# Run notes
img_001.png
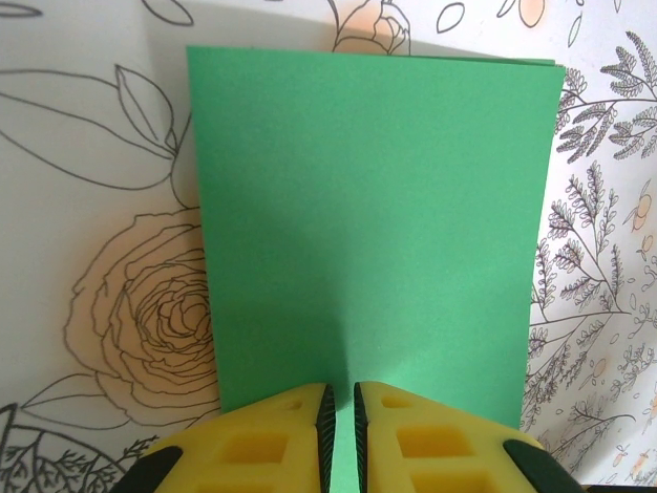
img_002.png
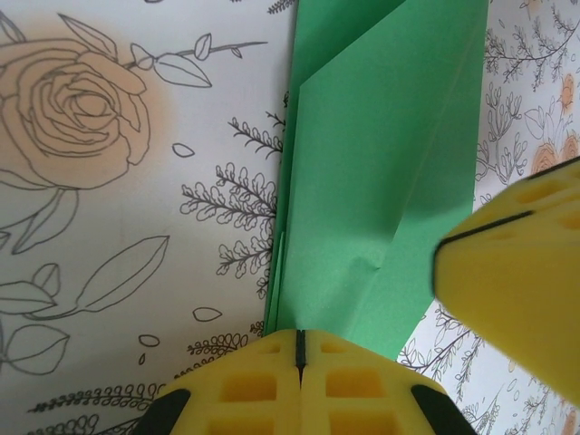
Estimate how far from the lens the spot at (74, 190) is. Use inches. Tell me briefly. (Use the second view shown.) Roughly 2.5in.
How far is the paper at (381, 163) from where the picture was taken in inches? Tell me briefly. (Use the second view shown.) 4.2in from the camera.
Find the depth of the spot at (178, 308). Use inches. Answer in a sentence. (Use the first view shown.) I'd say 2.8in.
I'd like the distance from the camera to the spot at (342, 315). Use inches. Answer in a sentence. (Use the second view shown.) It's about 4.1in away.
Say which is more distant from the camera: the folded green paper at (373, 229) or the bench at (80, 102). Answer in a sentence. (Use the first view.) I think the folded green paper.
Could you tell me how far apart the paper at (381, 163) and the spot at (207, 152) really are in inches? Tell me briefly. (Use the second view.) About 2.1in apart.
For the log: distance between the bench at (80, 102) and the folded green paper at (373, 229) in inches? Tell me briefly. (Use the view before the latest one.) Estimated: 2.1in.
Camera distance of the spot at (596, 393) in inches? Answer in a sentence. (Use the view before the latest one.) The depth is 6.9in.
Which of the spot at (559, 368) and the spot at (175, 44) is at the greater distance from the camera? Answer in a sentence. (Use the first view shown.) That would be the spot at (559, 368).
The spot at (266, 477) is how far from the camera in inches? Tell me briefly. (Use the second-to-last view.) 2.2in or so.
